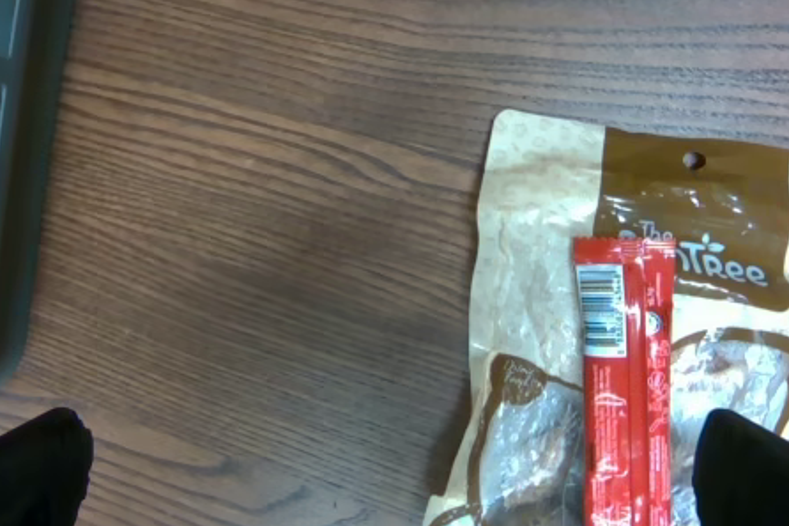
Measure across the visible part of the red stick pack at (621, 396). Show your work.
Actual size ≈ 2.8 cm
Endpoints: (586, 396), (667, 396)
Size in the image = 667 − 586 = 81 px
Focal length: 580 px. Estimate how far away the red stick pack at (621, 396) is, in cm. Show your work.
Depth = focal length × actual size / size in the image = 580 × 2.8 / 81 = 20.0 cm
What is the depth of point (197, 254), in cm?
26.8
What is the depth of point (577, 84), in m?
0.233
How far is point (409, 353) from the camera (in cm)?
25.4
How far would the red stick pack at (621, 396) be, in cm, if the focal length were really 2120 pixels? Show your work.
Depth = focal length × actual size / size in the image = 2120 × 2.8 / 81 = 73.3 cm
